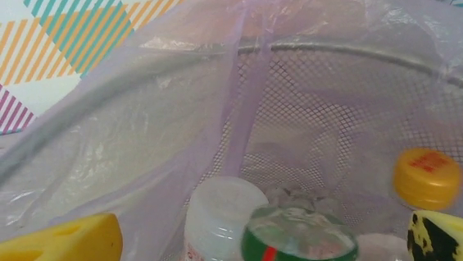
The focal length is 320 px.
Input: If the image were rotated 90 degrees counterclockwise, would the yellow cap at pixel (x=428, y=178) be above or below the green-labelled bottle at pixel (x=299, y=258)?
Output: above
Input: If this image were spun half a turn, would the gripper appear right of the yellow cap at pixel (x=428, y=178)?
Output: yes
